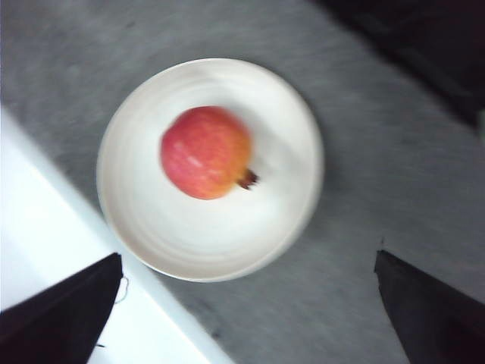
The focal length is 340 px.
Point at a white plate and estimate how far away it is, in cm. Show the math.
Location: (192, 239)
Opposite edges: (144, 82), (278, 256)
Size in the image = √((278 − 144)² + (256 − 82)²) = 220 px
True size ≈ 20.2 cm
Distance from the camera = focal length × true size / size in the image = 340 × 20.2 / 220 = 31.2 cm
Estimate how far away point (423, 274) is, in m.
0.10
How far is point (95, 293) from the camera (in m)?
0.10
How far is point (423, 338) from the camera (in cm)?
9.0
